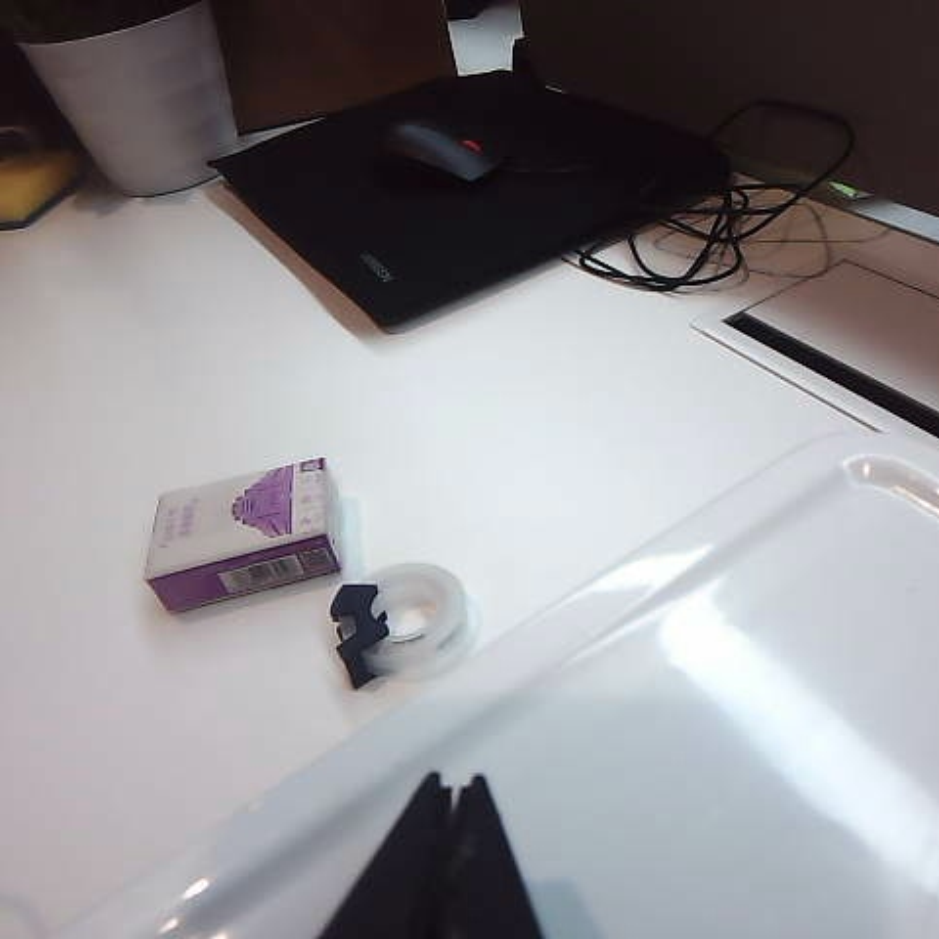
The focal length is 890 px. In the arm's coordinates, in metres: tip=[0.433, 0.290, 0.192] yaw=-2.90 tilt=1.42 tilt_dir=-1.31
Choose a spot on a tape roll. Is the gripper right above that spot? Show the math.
Tape roll: pixel (423, 605)
Where the gripper would land: below the image
Gap right in the image: about -0.060 m
Gap up in the image: about 0.173 m
Image right, in the arm's axes = (cos(yaw), sin(yaw)) = (cos(-2.90), sin(-2.90)) = (-0.971, -0.239)
Image up, in the arm's axes = (-sin(yaw), cos(yaw)) = (0.239, -0.971)
Move = gap right * image right + gap up * image up = -0.060 * (-0.971, -0.239) + 0.173 * (0.239, -0.971) = (0.100, -0.154) m
Goal = tip + move = (0.433, 0.290) + (0.100, -0.154) = (0.533, 0.136) m
Distance to move = sqrt(0.100^2 + (-0.154)^2) = 0.184 m
Lined up (within 0.02 m)? 0.184 >= 0.02, so no
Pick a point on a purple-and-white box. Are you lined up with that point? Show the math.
Purple-and-white box: pixel (249, 533)
Where the gripper would land: below the image
Gap right in the image: about -0.135 m
Gap up in the image: about 0.208 m
Image right, in the arm's axes = (cos(yaw), sin(yaw)) = (cos(-2.90), sin(-2.90)) = (-0.971, -0.239)
Image up, in the arm's axes = (-sin(yaw), cos(yaw)) = (0.239, -0.971)
Move = gap right * image right + gap up * image up = -0.135 * (-0.971, -0.239) + 0.208 * (0.239, -0.971) = (0.181, -0.170) m
Goal = tip + move = (0.433, 0.290) + (0.181, -0.170) = (0.614, 0.120) m
Distance to move = sqrt(0.181^2 + (-0.170)^2) = 0.248 m
Lined up (within 0.02 m)? 0.248 >= 0.02, so no
